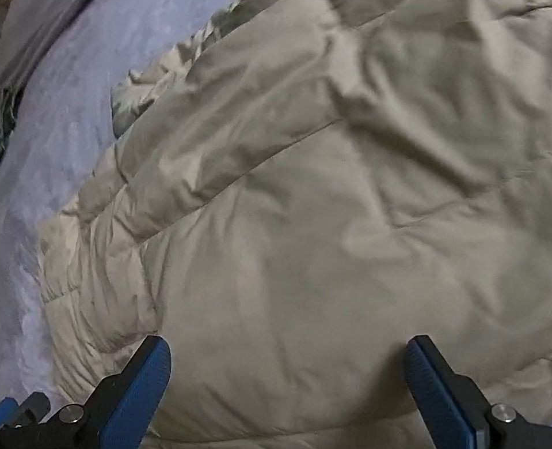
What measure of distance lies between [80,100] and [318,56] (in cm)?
44.0

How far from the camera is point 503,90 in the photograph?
121 millimetres

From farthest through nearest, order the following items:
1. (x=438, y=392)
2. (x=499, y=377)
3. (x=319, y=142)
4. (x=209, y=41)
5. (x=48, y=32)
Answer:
(x=48, y=32) → (x=209, y=41) → (x=319, y=142) → (x=499, y=377) → (x=438, y=392)

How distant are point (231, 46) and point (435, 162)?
14.3 cm

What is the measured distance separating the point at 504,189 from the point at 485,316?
2.00 inches

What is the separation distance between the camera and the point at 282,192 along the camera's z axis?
6.57 inches

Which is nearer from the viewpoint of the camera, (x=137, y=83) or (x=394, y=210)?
(x=394, y=210)

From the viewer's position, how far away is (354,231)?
14.7 cm

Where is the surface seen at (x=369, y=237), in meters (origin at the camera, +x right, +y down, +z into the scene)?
(0.038, 0.005, 0.144)

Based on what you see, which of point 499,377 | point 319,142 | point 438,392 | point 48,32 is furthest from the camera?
point 48,32

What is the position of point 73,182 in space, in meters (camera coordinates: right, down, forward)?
(-0.270, -0.060, 0.425)

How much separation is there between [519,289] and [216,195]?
154mm

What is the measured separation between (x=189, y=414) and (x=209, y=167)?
0.461 ft

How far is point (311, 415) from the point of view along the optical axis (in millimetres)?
148

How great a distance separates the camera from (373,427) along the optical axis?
13.2cm

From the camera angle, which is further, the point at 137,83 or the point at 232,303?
the point at 137,83

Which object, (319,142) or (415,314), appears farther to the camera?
(319,142)

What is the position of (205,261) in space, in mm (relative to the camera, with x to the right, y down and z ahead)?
(-36, 19, 181)

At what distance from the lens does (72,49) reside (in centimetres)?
54.0

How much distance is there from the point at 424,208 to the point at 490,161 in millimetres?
35

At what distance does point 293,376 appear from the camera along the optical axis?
0.497 ft

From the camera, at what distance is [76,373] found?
26.0 cm

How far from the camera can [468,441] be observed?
6.1cm
